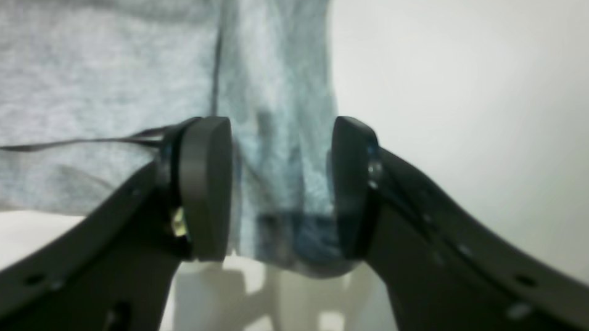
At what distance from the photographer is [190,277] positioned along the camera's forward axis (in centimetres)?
15.4

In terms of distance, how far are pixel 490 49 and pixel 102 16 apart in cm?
18.4

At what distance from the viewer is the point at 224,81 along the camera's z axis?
145 millimetres

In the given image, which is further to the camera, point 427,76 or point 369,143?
point 427,76

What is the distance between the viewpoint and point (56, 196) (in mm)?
138

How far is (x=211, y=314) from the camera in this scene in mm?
155

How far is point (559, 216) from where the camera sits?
161mm

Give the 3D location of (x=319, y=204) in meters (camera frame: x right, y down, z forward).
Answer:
(0.010, 0.016, 0.143)

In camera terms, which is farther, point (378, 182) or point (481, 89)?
point (481, 89)

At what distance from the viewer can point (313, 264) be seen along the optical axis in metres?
0.15

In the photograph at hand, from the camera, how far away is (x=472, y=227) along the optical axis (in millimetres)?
65

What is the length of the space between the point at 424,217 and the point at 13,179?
0.520 feet

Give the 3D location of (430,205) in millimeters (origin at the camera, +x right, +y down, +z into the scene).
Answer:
(29, 8, 71)

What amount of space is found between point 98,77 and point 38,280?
0.13 metres

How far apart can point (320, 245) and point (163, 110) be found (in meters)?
0.09

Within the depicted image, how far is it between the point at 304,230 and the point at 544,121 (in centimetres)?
12.9

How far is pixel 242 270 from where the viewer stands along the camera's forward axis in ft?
0.51

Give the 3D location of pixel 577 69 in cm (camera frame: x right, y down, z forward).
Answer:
(14.1, -4.7, 16.4)

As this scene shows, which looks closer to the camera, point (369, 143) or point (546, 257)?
point (369, 143)

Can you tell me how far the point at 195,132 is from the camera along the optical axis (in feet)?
0.28

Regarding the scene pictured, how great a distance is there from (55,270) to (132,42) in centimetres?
12.9
